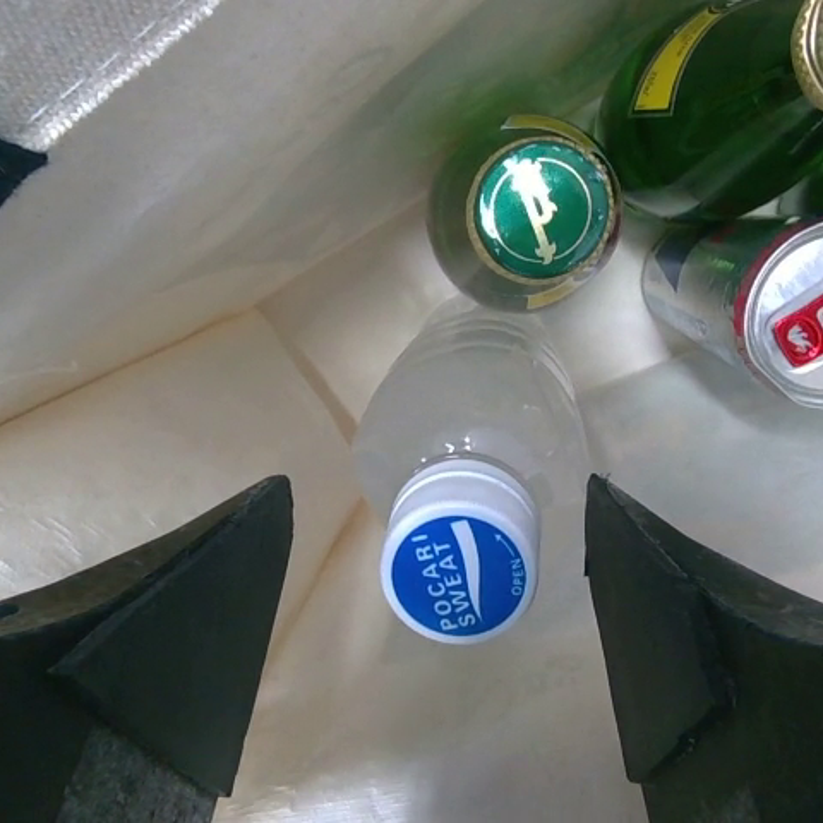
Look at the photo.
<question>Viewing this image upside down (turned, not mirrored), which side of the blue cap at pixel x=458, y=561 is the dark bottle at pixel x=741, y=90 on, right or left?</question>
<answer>left</answer>
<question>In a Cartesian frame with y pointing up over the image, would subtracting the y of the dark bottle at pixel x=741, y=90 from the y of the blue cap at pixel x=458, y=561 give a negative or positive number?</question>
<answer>negative</answer>
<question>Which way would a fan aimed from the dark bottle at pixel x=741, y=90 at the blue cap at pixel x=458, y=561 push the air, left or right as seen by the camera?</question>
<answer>left</answer>
